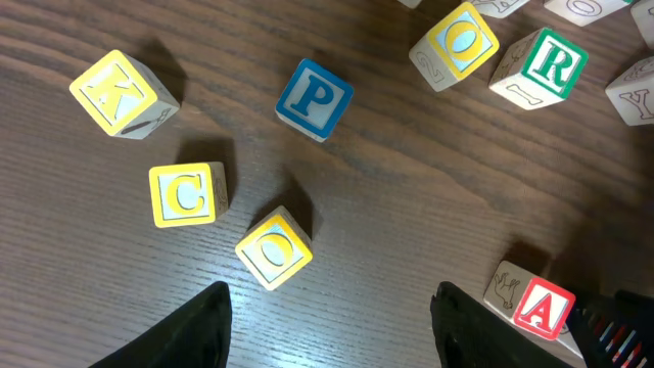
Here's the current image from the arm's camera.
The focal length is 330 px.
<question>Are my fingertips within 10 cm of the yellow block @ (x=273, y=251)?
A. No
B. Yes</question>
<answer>B.</answer>
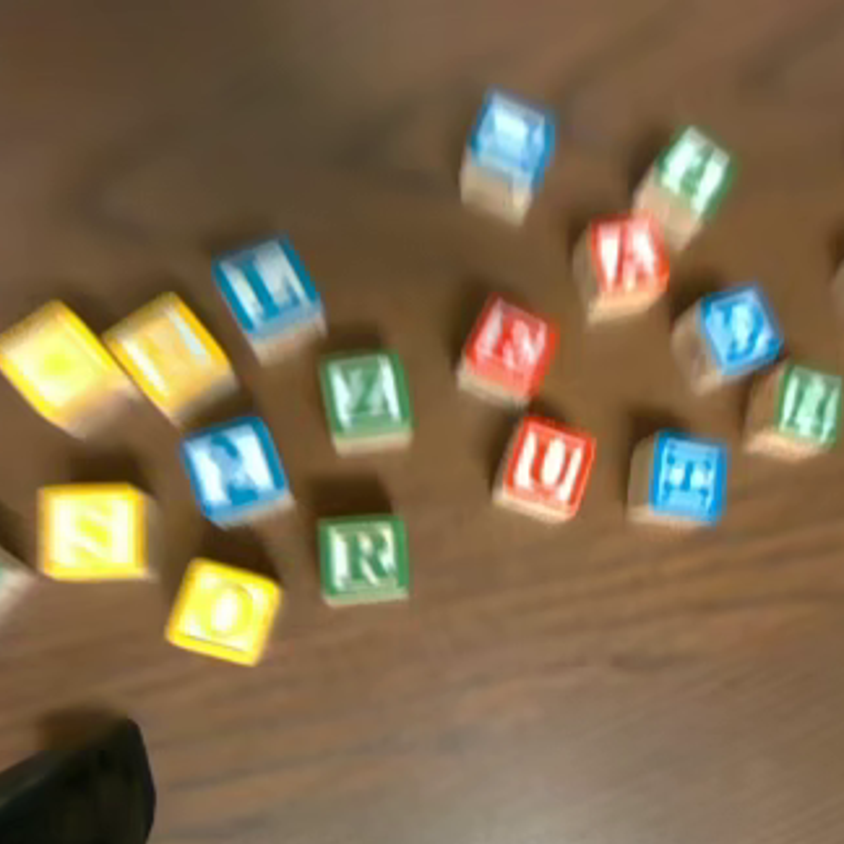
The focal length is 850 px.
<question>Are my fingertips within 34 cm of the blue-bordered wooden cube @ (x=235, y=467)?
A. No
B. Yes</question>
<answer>B.</answer>
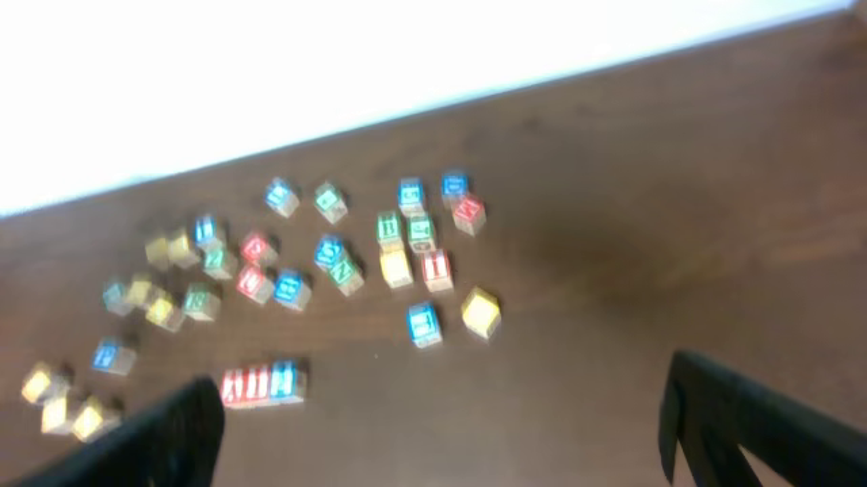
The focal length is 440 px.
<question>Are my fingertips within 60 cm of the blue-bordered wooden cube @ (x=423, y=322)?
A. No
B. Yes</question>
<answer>B.</answer>
